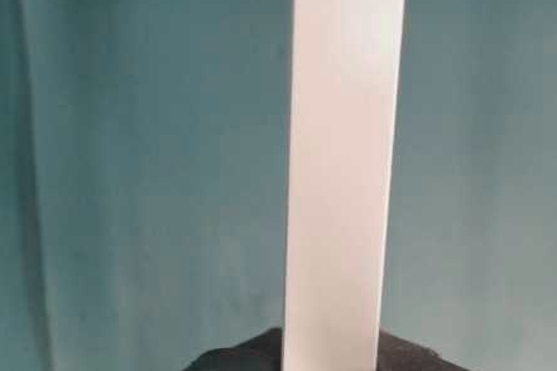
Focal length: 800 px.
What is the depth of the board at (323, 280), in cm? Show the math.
Physical size: about 1.5 cm
Opposite edges: (285, 279), (382, 282)
Apparent size = sqrt((382 - 285)^2 + (282 - 279)^2) = 97 px
Depth = focal length * physical size / apparent size = 800 * 1.5 / 97 = 12.4 cm
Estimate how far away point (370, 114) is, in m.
0.115
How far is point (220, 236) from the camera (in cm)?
46.1
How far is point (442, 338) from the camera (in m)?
0.477
